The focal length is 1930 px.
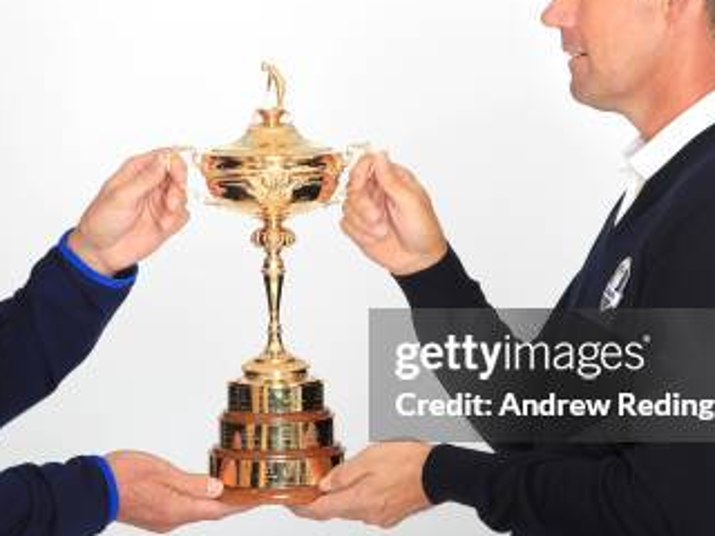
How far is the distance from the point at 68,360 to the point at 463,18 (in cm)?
186

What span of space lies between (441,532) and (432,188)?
0.94 m

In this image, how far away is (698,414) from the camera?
8.92ft

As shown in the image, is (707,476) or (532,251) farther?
(532,251)

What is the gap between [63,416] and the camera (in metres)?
5.08

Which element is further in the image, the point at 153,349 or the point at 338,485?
the point at 153,349

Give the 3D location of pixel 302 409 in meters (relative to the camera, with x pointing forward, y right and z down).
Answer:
(3.29, -0.09, 0.24)

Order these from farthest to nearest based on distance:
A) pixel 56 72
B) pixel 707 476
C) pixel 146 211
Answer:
pixel 56 72 → pixel 146 211 → pixel 707 476

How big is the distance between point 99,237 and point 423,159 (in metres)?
1.77

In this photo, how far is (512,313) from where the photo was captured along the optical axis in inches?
174

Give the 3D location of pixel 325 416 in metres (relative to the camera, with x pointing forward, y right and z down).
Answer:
(3.31, -0.06, 0.25)

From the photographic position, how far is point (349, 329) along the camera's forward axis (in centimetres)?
508

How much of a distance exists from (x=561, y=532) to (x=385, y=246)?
2.64ft

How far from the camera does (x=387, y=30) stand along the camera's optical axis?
494 centimetres

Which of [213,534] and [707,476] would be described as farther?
[213,534]

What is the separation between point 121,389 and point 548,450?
2244 millimetres

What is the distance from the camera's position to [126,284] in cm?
342

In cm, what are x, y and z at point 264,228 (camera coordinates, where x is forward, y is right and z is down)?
(330, -16, -7)

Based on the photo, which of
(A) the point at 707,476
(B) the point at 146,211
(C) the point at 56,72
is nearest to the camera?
(A) the point at 707,476

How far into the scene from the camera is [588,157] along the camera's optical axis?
196 inches

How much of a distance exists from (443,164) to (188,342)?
82cm

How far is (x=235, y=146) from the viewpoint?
3.27 m

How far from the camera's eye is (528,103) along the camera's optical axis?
16.2ft
